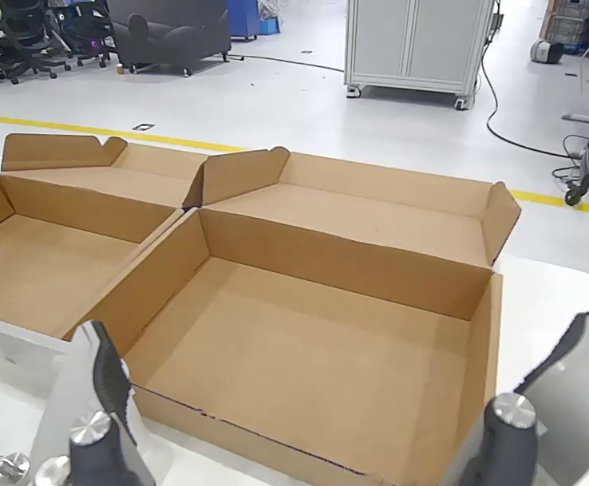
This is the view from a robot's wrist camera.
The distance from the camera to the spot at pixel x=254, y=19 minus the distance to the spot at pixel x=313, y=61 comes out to 61 cm.
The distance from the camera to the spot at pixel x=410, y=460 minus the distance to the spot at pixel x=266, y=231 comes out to -16 cm.
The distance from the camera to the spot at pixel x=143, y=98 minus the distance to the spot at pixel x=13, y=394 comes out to 276 cm.
